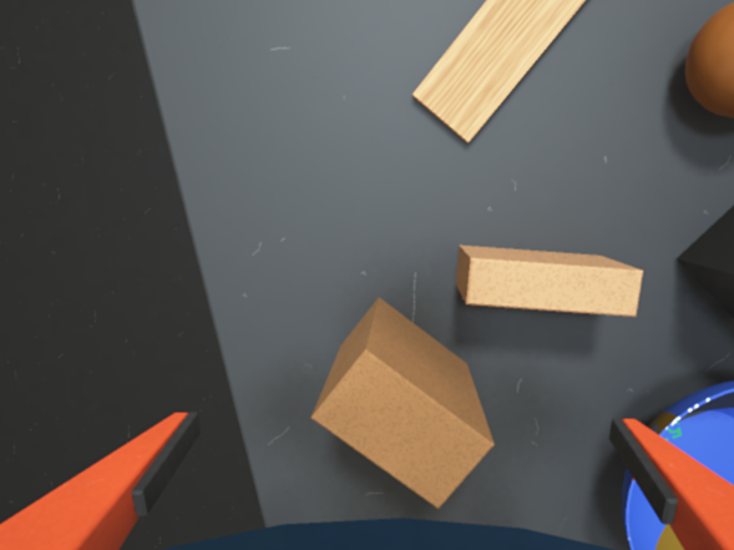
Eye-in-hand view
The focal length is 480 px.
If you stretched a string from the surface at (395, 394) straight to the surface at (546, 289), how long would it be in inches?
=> approx. 2.7 inches
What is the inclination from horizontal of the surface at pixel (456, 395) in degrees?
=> approx. 90°
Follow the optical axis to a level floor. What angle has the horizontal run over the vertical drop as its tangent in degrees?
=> approx. 11°
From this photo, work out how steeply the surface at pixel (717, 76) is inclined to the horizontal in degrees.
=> approx. 66°
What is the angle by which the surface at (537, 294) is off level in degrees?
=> approx. 0°
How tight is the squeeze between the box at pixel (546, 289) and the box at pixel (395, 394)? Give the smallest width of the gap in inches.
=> approx. 1.0 inches
